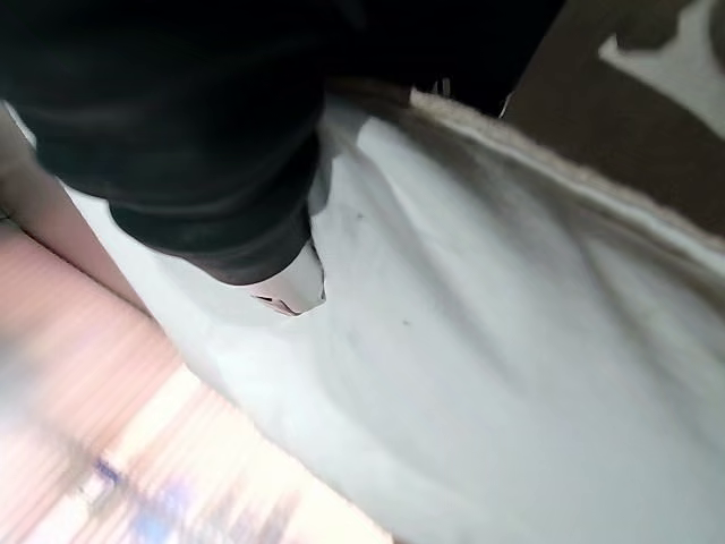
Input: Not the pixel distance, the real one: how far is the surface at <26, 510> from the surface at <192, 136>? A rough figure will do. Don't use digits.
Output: one hundred seventy-eight centimetres
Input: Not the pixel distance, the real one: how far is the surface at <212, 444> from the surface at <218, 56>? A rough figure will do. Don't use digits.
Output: one hundred sixty-four centimetres
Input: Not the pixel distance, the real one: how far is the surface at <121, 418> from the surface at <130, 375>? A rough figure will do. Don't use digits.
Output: eighteen centimetres
